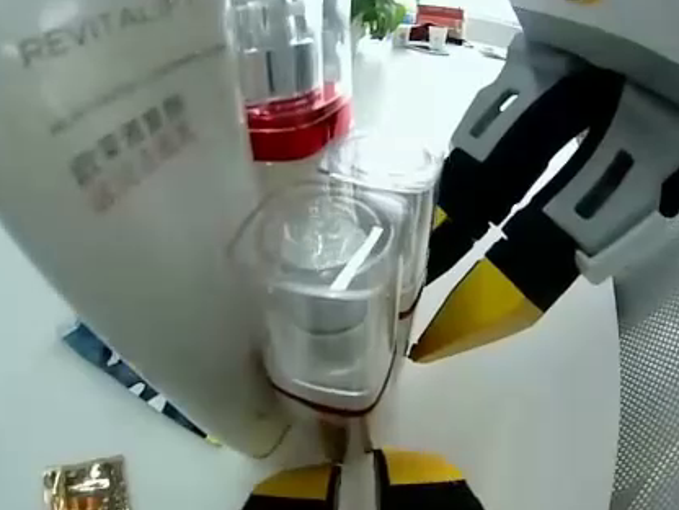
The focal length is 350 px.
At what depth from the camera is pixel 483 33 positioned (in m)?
1.690

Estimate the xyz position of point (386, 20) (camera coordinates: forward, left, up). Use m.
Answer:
(0.784, -0.119, 0.650)

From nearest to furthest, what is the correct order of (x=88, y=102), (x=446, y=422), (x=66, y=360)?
(x=88, y=102) < (x=446, y=422) < (x=66, y=360)

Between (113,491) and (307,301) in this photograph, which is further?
(113,491)

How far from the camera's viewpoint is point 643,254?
0.221ft

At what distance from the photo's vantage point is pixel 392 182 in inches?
2.69

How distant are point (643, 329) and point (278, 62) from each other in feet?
0.808

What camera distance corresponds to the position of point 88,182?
35 mm

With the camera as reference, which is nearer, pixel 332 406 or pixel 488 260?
pixel 332 406

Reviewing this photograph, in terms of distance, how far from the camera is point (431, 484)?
0.070m

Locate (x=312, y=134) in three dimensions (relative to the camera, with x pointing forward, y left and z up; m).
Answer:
(0.081, 0.007, 0.030)

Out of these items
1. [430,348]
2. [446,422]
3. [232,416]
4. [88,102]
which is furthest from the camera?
[446,422]

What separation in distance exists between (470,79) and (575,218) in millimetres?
732

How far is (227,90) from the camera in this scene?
57 millimetres

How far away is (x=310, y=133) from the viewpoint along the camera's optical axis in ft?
0.266

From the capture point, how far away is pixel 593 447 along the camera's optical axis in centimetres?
12.1

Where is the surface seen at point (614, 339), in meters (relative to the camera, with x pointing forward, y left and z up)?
(0.168, -0.181, -0.049)

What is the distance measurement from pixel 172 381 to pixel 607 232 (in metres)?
0.114

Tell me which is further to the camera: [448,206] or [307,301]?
[448,206]

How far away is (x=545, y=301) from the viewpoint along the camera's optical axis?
0.280 ft

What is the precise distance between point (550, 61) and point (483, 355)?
5.82 inches

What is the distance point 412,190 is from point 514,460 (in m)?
0.140

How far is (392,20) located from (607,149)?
949mm
